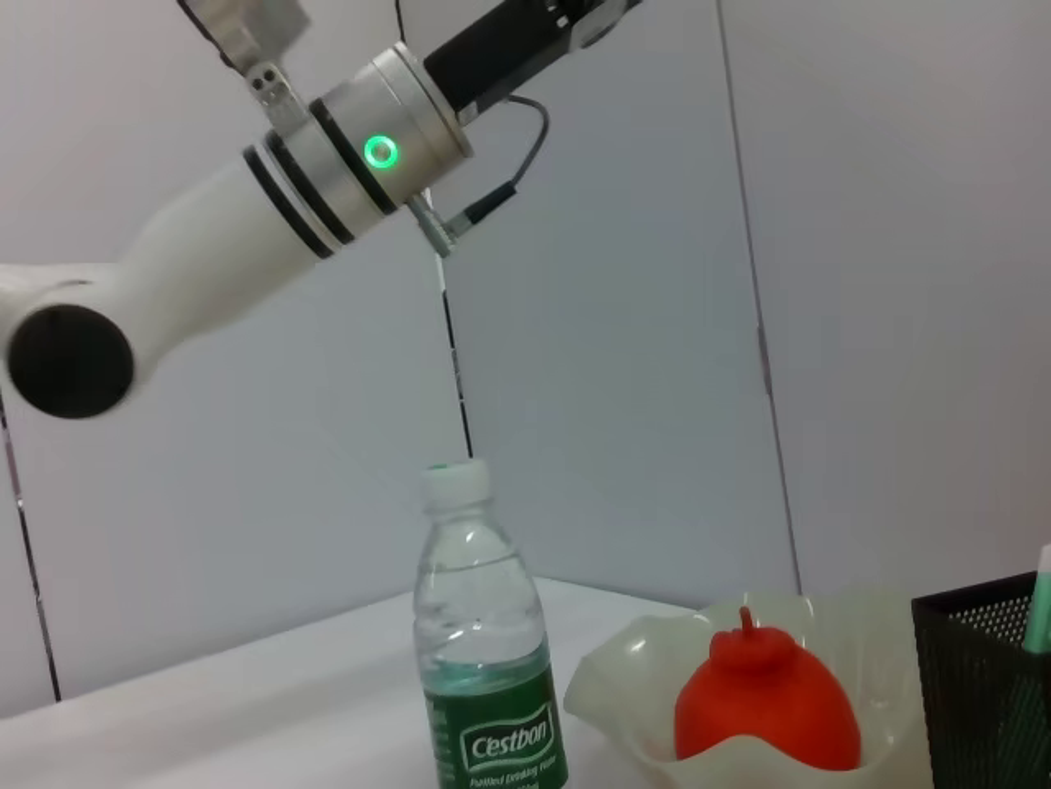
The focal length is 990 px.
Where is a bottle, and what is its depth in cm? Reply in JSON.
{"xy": [483, 658], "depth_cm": 42.8}
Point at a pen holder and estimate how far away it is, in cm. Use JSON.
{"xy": [987, 674], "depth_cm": 33.1}
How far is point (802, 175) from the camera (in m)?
0.625
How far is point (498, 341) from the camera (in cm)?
94.1
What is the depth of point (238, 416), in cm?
89.3
